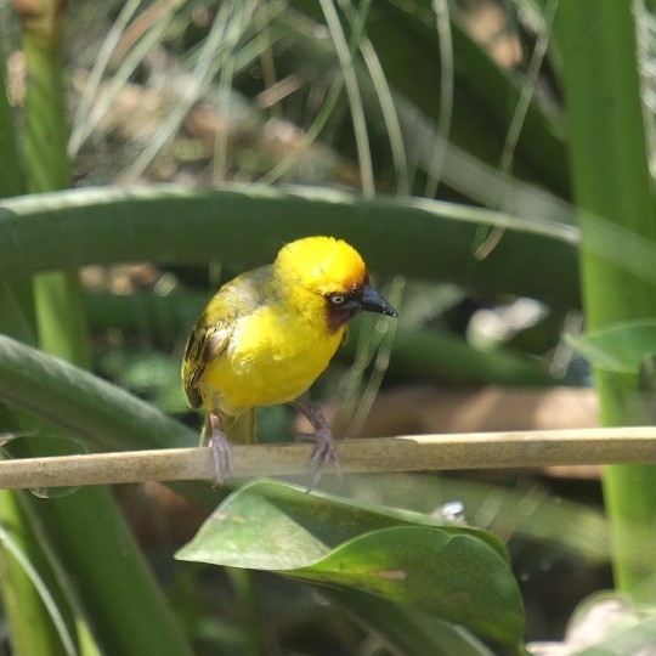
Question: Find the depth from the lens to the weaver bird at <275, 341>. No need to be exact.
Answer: 25 inches

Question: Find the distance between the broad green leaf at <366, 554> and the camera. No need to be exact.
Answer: 20 inches

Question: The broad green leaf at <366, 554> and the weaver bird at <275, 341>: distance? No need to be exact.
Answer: 6 inches

